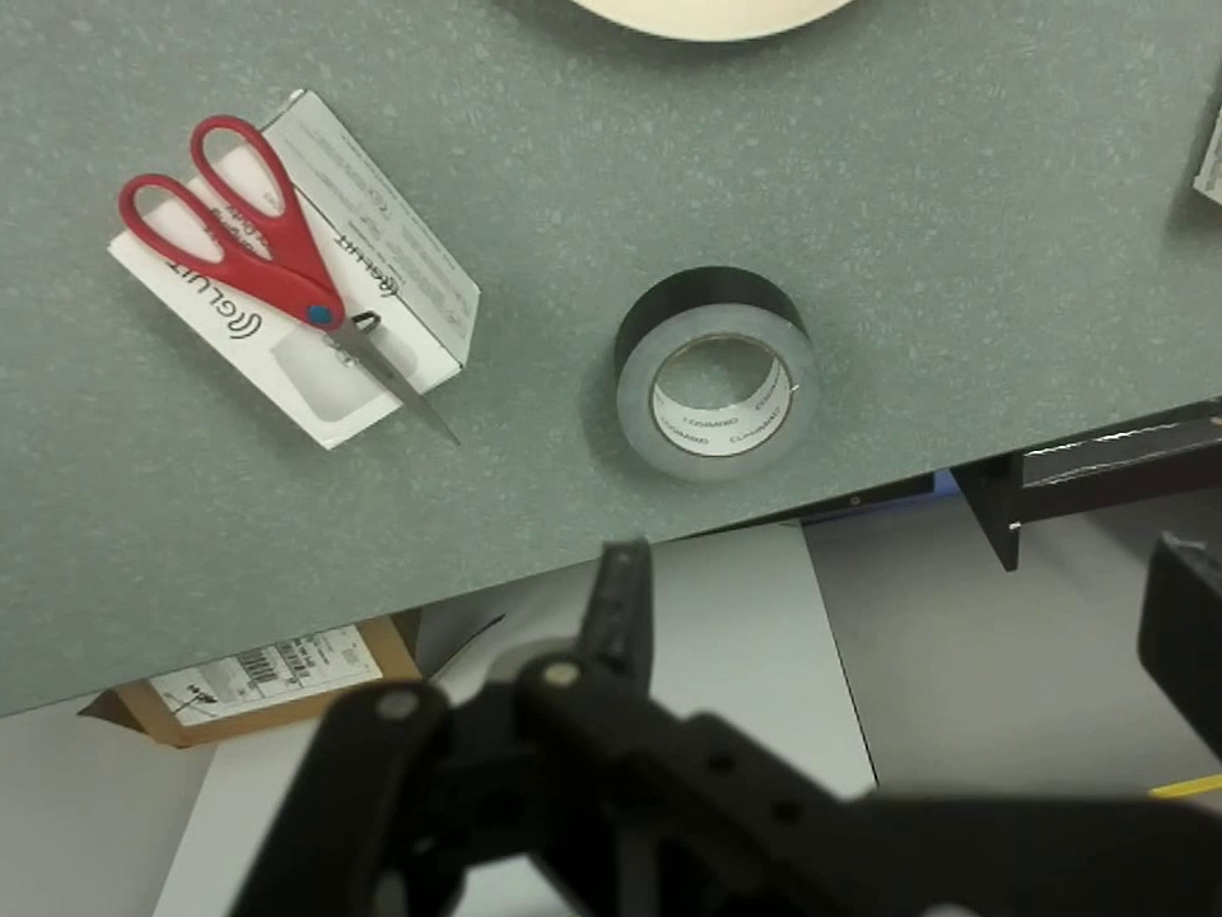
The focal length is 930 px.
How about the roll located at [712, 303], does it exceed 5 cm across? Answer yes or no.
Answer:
yes
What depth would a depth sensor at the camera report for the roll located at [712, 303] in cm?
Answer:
48.7 cm
